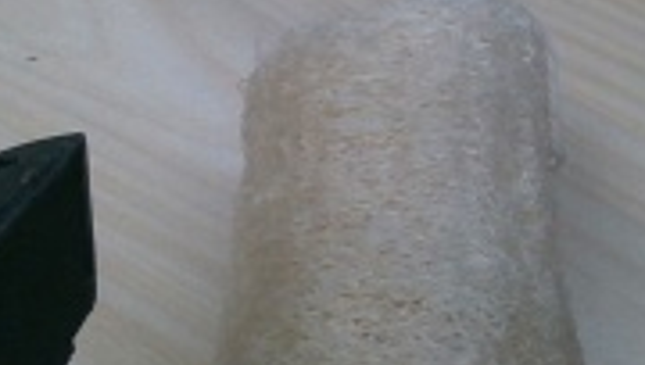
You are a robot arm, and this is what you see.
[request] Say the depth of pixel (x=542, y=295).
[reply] 11 centimetres
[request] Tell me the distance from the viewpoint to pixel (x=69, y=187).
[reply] 9 centimetres
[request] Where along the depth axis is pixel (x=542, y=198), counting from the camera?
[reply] 12 centimetres
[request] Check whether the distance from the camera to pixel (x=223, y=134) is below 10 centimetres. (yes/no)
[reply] no
